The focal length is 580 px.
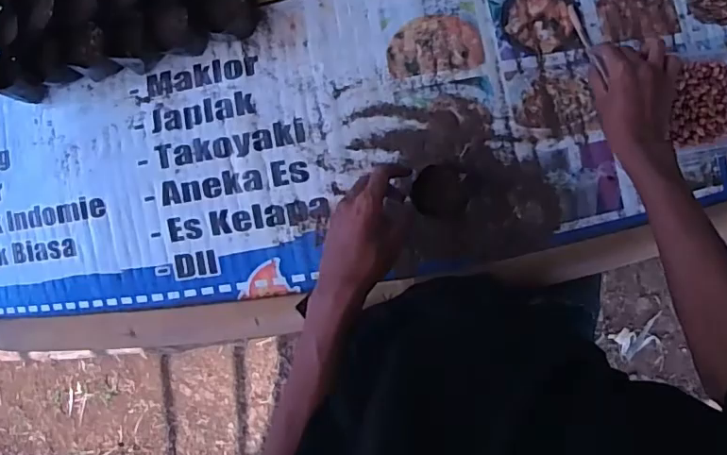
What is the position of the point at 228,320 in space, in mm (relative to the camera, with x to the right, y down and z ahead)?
(-167, 118, 697)

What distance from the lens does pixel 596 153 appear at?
64.5 centimetres

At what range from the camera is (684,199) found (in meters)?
0.472

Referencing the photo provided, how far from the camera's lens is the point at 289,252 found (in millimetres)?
683

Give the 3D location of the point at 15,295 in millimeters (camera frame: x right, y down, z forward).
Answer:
(-500, 119, 724)

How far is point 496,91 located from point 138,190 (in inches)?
17.98

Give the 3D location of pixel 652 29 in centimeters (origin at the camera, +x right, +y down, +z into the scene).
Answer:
(35.9, -23.9, 62.4)

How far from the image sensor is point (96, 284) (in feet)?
2.314

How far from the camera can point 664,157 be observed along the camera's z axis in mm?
506

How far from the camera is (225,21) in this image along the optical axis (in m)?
0.600

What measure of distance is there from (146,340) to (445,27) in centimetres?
54.4

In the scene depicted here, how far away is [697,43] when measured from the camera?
616 millimetres

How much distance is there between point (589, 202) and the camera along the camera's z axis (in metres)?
0.645

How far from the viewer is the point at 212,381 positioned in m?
1.534
